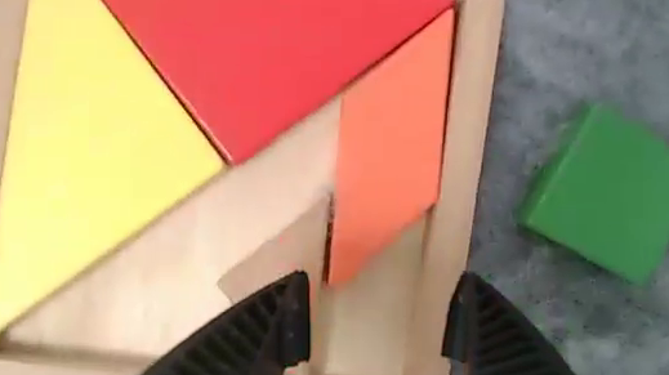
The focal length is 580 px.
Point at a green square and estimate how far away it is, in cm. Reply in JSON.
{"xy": [611, 191], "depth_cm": 15.0}
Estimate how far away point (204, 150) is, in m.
0.14
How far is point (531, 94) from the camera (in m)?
0.16
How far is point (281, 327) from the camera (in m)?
0.11
